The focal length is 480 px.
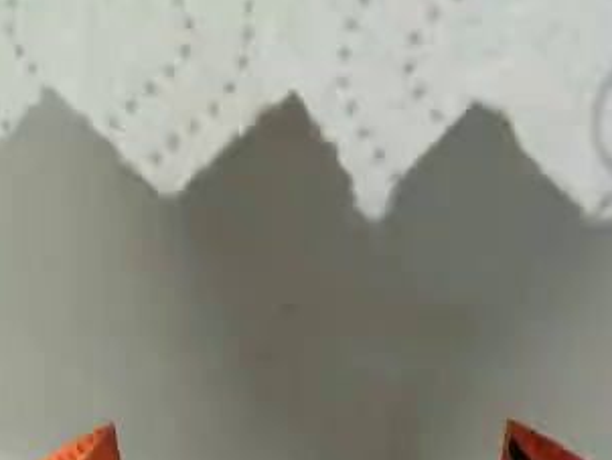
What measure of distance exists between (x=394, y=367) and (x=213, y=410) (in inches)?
5.38

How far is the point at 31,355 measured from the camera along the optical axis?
346 mm

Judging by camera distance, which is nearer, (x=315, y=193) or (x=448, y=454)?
(x=315, y=193)

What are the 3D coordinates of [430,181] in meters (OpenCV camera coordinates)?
(0.061, -0.022, 0.246)

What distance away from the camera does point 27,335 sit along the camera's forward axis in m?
0.34

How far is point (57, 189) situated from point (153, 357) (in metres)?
0.12

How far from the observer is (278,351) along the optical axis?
0.30 m

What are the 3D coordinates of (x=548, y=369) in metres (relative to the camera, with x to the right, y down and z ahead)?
(0.141, 0.081, 0.271)

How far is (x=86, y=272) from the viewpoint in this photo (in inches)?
12.08

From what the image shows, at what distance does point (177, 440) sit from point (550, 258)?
28.9 cm

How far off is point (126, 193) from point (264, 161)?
0.274ft

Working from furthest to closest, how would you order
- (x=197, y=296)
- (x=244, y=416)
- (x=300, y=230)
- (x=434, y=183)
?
(x=244, y=416), (x=197, y=296), (x=300, y=230), (x=434, y=183)

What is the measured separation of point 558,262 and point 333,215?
118 mm

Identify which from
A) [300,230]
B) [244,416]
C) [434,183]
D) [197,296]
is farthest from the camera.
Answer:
[244,416]

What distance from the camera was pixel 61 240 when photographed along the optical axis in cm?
30.1

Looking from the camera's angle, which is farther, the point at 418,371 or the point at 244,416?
the point at 244,416

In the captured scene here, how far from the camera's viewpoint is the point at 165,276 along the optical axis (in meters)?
0.30

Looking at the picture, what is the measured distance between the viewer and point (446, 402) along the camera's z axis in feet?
0.96

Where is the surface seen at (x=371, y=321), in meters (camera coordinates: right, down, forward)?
(0.039, 0.054, 0.282)

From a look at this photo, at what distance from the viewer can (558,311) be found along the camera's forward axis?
258mm

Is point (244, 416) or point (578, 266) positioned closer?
point (578, 266)

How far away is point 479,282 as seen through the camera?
26.1 centimetres

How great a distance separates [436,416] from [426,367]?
0.04 meters
